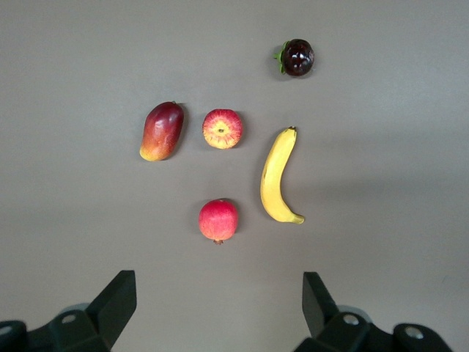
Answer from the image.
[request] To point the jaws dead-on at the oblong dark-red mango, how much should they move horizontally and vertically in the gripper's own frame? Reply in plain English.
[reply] Shift 12.2 centimetres left and 13.3 centimetres up.
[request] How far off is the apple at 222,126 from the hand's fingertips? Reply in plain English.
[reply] My estimate: 36.7 centimetres.
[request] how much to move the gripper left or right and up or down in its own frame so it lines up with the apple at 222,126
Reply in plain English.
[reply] The gripper should go 1.6 centimetres left and 12.4 centimetres up.
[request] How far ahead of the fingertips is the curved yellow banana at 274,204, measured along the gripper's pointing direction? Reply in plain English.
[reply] 38.2 centimetres ahead.
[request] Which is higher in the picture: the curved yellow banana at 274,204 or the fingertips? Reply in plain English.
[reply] In the picture, the curved yellow banana at 274,204 appears higher than the fingertips.
